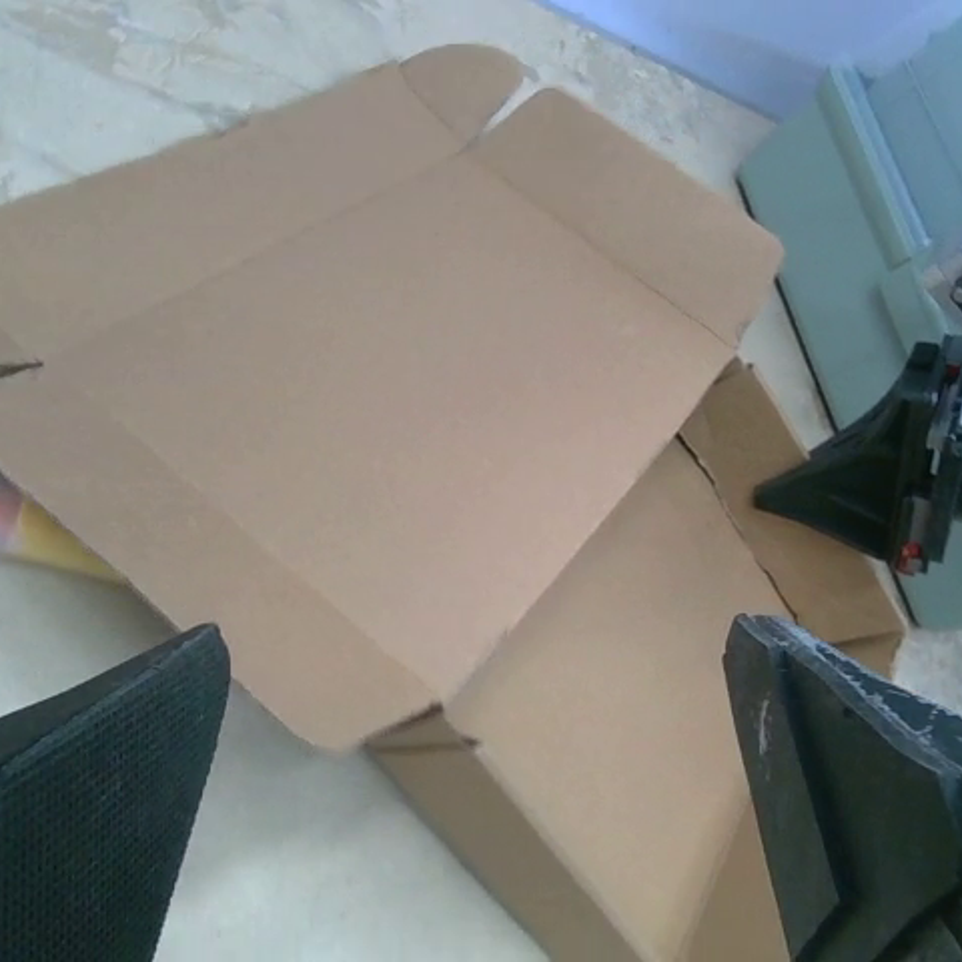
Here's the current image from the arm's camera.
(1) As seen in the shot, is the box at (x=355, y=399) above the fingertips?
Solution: Yes
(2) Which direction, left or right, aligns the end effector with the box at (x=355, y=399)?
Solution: Left
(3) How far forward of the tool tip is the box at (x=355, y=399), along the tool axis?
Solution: 16.8 centimetres
